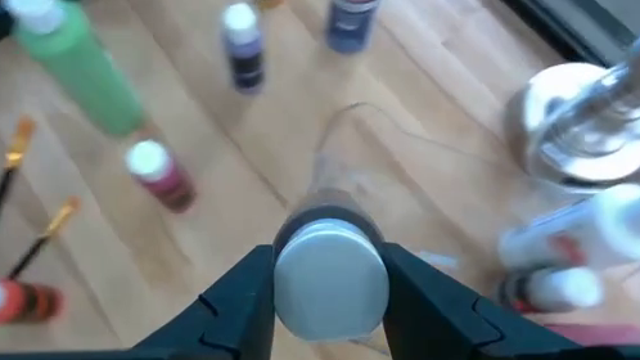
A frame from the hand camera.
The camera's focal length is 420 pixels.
Distance to the spot at (x=175, y=57) exceeds distance to the spot at (x=409, y=309) by how much?
A: 0.357 m
B: 0.709 m
-> A: 0.357 m
Distance to the spot at (x=462, y=228) exceeds distance to the spot at (x=522, y=283) by how much?
A: 0.064 m
B: 0.105 m
C: 0.171 m
D: 0.039 m
-> A: 0.064 m
Distance to the spot at (x=560, y=136) exceeds distance to the spot at (x=397, y=286) by how much?
A: 0.312 m
B: 0.656 m
C: 0.452 m
D: 0.215 m
-> A: 0.312 m
The spot at (x=239, y=124) — depth?
A: 0.845 m
B: 0.213 m
C: 1.685 m
D: 0.424 m
-> D: 0.424 m
Report the point-to-point distance between the spot at (x=409, y=309) and the spot at (x=397, y=286). Use m.
-> 0.007 m.
Straight-line distance, the spot at (x=462, y=228) to the spot at (x=239, y=124)?
A: 0.161 m
B: 0.241 m
-> B: 0.241 m
